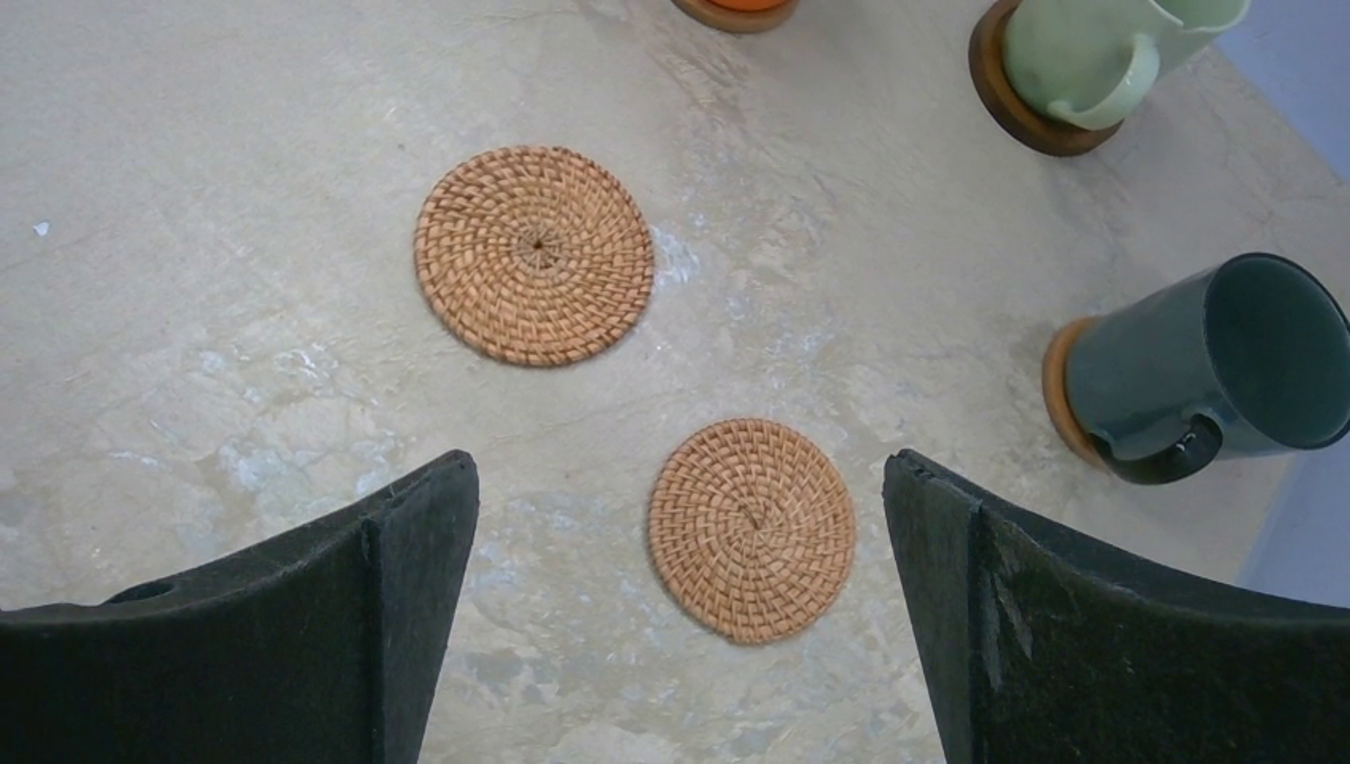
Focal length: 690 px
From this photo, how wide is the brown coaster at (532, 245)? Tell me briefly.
Looks like 10.6 centimeters.
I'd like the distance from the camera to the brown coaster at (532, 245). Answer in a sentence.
That's 31.4 centimeters.
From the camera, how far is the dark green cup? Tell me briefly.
28.7 centimeters from the camera.
